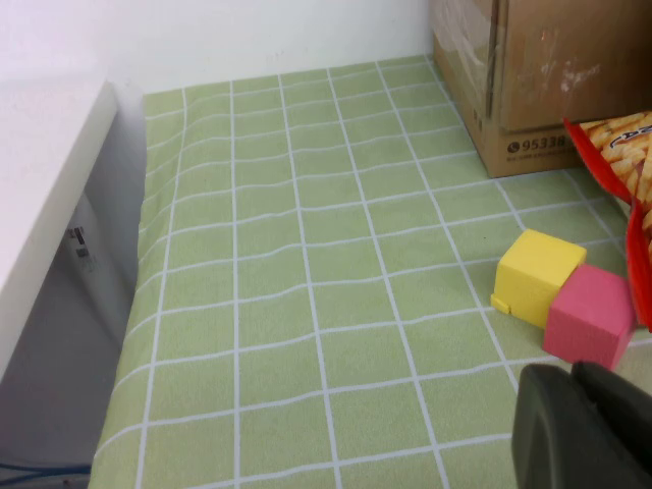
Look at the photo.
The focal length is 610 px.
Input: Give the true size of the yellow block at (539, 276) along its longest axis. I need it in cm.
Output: 5.1 cm.
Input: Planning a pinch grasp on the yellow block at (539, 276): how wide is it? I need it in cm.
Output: 3.5 cm.
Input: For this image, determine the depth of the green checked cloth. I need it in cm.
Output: 40.0 cm.
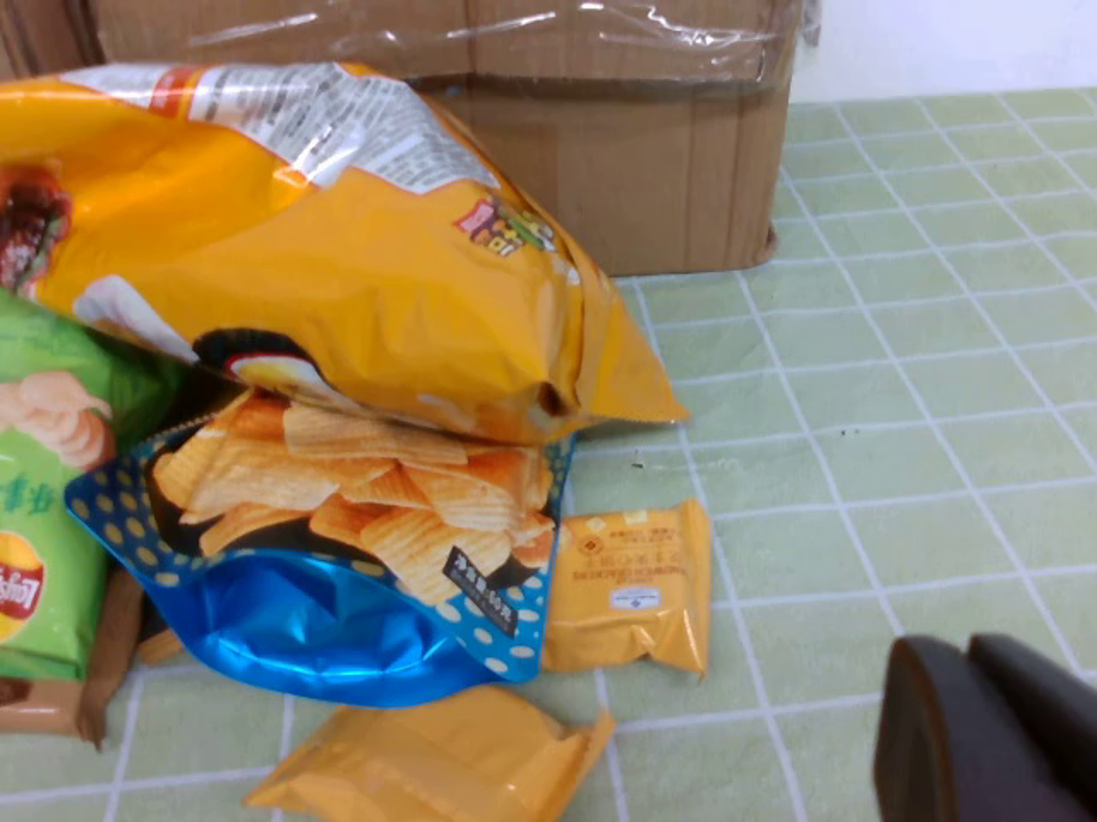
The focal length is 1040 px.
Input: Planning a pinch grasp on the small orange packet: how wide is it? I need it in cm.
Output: 4.8 cm.
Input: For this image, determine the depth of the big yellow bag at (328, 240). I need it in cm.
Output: 26.7 cm.
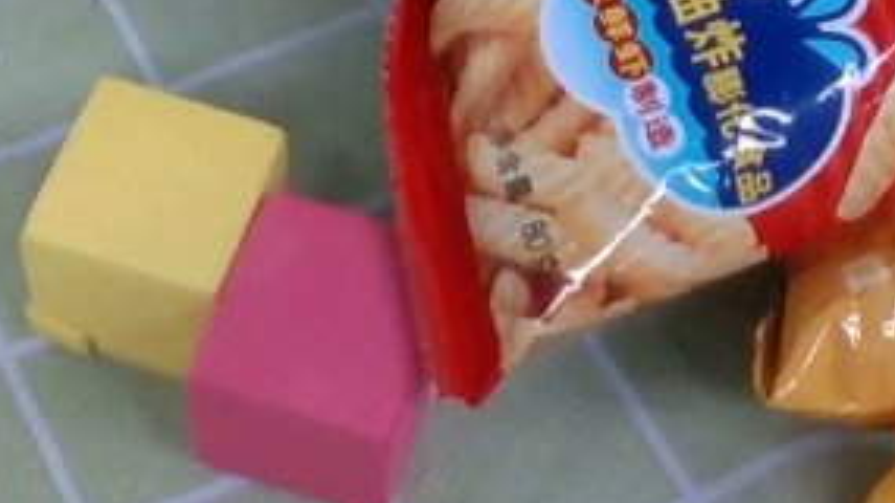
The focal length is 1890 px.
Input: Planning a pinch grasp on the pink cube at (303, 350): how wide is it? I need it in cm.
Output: 3.8 cm.
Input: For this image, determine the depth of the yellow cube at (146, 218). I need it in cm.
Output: 32.3 cm.
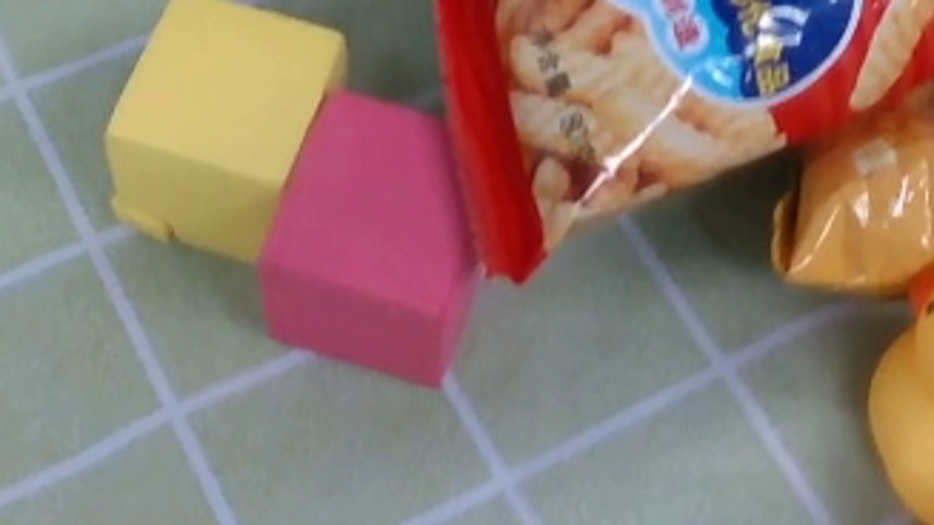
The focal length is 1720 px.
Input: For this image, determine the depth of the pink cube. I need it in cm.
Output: 31.1 cm.
